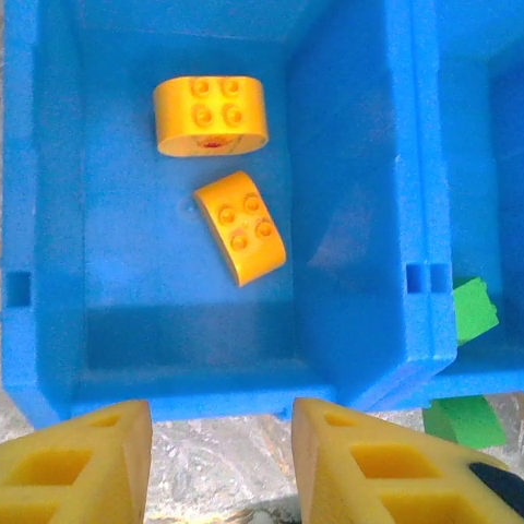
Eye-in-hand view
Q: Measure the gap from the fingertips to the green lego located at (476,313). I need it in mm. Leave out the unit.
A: 223
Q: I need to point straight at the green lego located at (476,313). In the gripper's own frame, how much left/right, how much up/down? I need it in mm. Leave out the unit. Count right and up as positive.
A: [154, -65]
